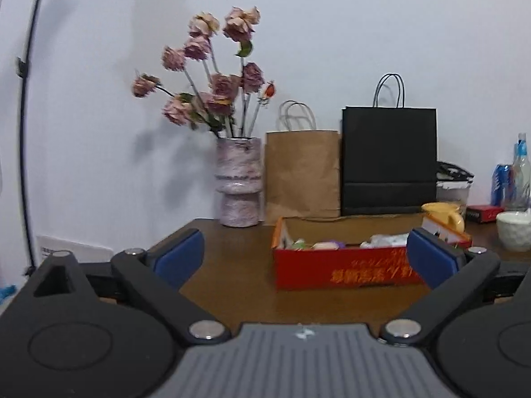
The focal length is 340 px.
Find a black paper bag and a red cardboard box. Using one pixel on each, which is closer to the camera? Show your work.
Black paper bag: pixel (389, 160), depth ~ 86.6 cm
Red cardboard box: pixel (344, 270), depth ~ 49.4 cm
Compare the depths: 49.4 < 86.6
Closer: red cardboard box
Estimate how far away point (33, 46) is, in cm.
101.0
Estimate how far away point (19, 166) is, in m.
0.67
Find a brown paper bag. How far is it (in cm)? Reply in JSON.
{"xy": [302, 173], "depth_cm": 91.9}
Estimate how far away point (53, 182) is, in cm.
101.4
